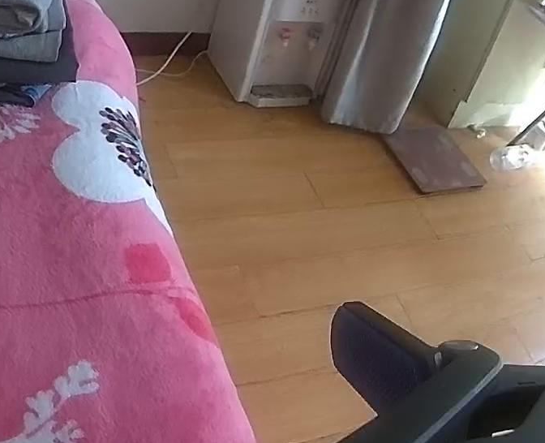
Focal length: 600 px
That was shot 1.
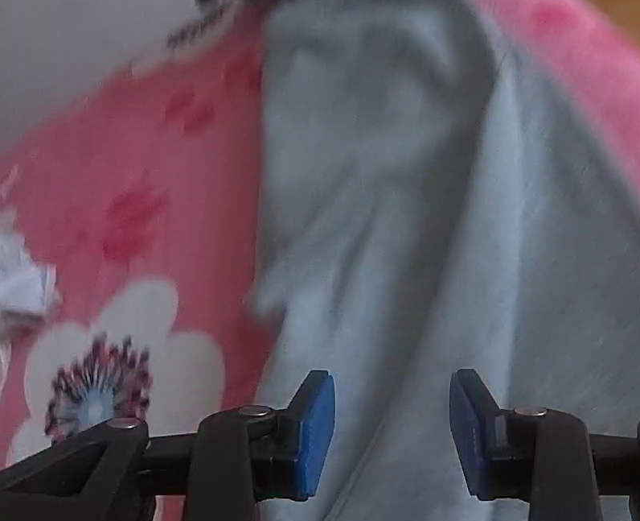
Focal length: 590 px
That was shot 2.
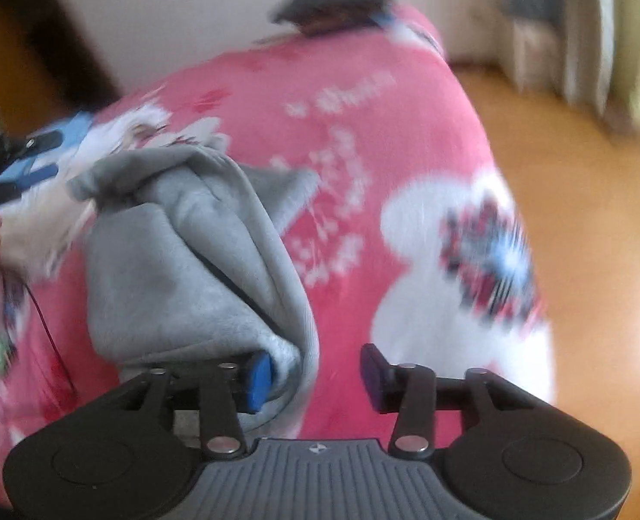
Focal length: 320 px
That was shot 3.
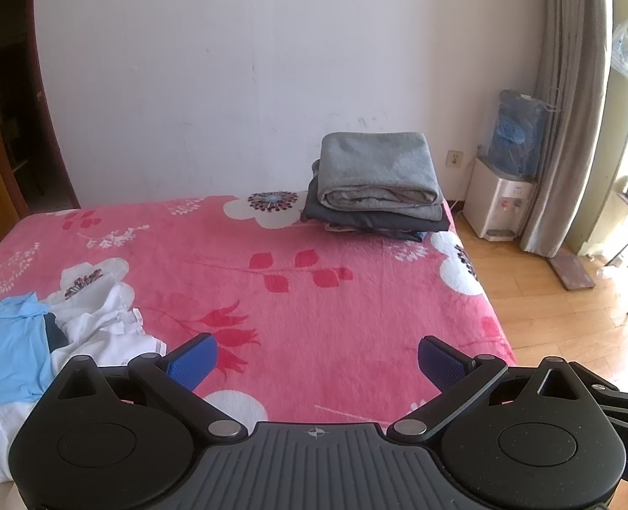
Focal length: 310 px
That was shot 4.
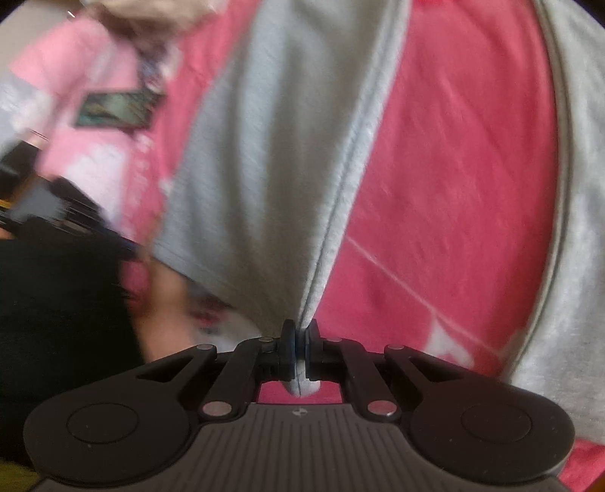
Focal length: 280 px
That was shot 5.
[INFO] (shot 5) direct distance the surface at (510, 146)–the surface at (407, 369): 0.136 m
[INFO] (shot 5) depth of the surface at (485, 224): 0.127 m
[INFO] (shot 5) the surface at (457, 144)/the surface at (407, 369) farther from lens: the surface at (457, 144)
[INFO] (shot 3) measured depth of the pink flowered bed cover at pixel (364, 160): 0.346 m
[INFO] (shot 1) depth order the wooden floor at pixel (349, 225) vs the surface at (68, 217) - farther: the wooden floor at pixel (349, 225)
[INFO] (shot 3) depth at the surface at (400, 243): 0.272 m
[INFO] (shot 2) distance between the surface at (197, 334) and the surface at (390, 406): 0.180 m
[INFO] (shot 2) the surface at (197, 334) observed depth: 0.430 m
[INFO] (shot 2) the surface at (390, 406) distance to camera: 0.303 m
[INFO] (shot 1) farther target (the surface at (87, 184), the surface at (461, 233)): the surface at (461, 233)
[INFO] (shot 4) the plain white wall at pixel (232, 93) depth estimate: 1.175 m
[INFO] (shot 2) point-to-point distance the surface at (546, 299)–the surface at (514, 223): 0.052 m
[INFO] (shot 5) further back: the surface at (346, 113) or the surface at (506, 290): the surface at (346, 113)
